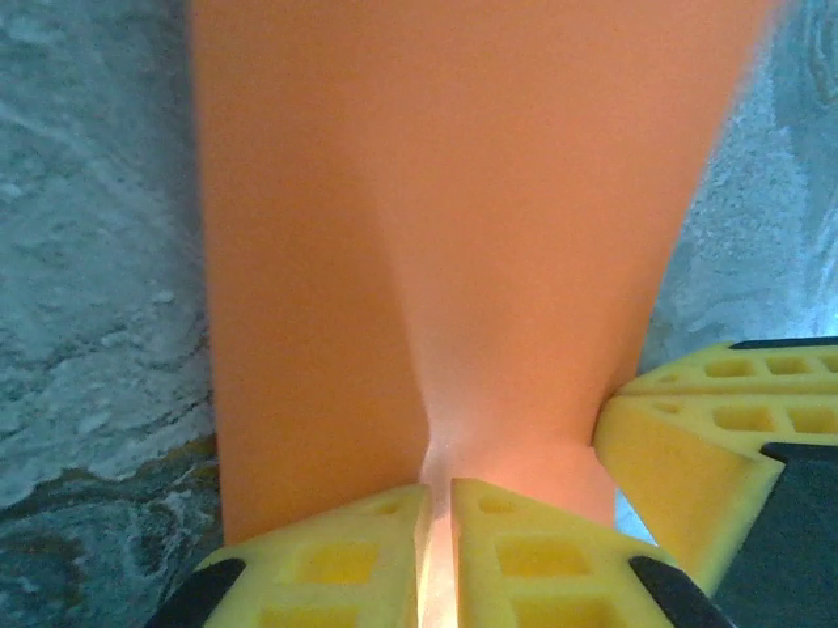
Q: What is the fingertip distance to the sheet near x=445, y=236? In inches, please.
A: About 2.0 in
